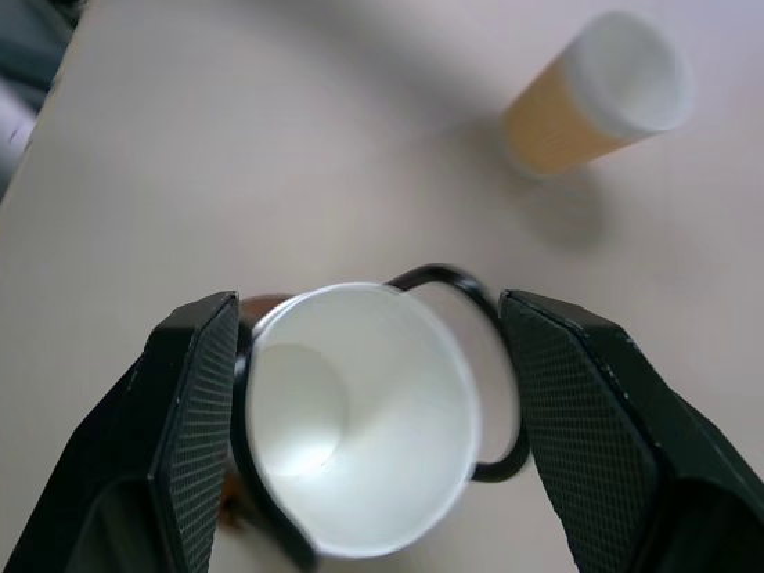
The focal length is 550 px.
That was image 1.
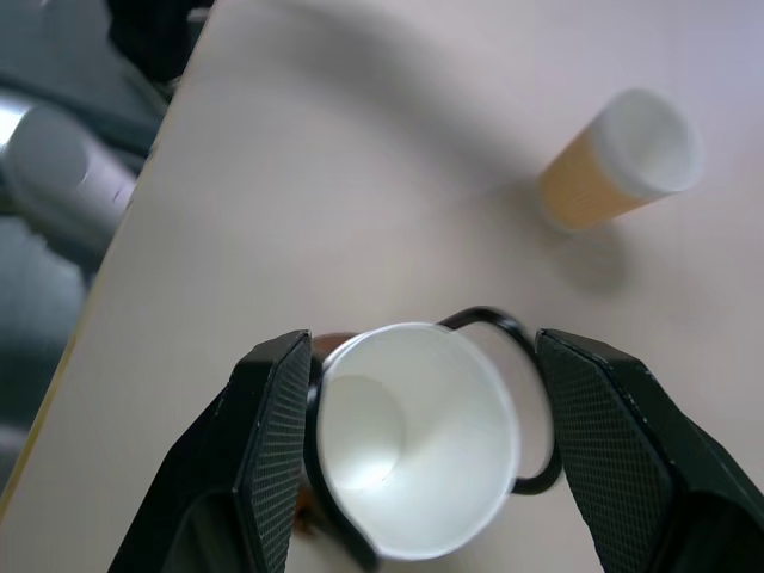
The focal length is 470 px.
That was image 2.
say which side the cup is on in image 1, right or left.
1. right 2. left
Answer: 1
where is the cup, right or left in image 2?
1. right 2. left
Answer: 1
